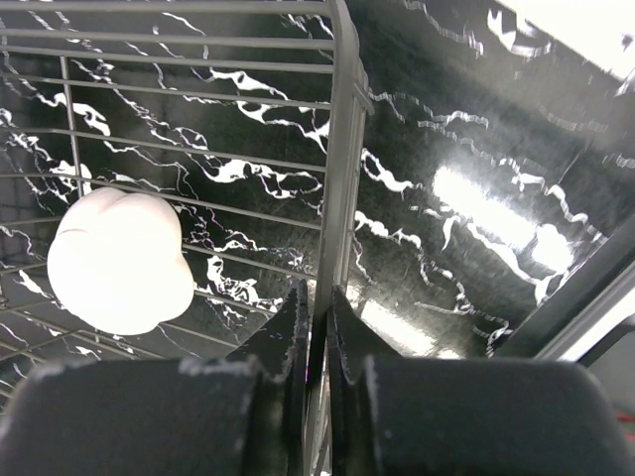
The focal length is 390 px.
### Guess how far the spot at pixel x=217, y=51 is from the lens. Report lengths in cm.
Maybe 26.1 centimeters.

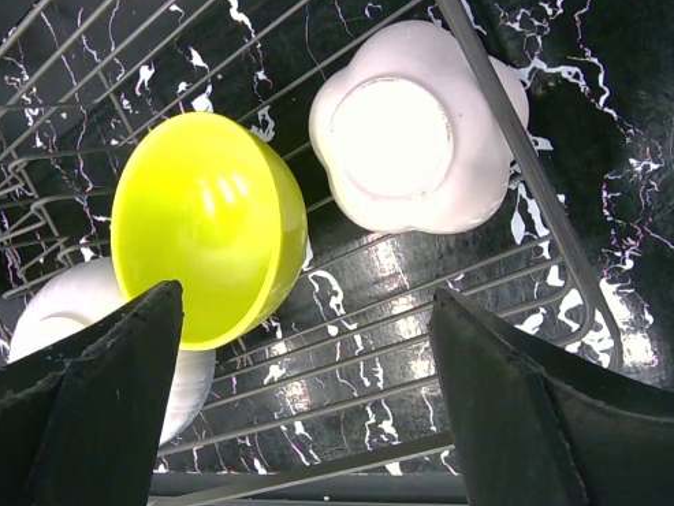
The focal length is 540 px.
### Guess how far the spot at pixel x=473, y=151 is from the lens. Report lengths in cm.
Maybe 21.3 centimeters.

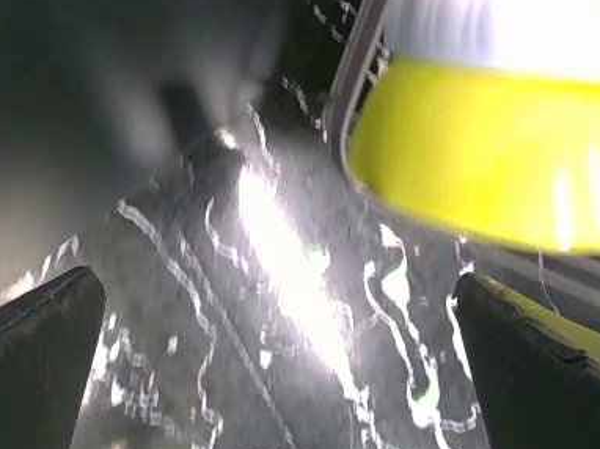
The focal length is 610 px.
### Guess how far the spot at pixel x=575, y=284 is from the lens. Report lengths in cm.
Maybe 36.5 centimeters.

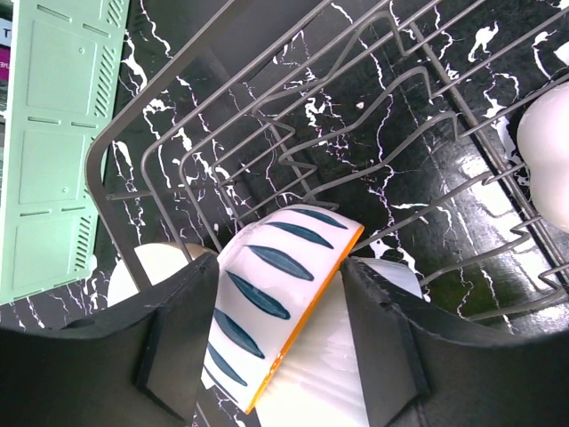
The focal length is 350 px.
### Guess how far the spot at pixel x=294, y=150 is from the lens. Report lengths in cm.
Maybe 26.5 centimeters.

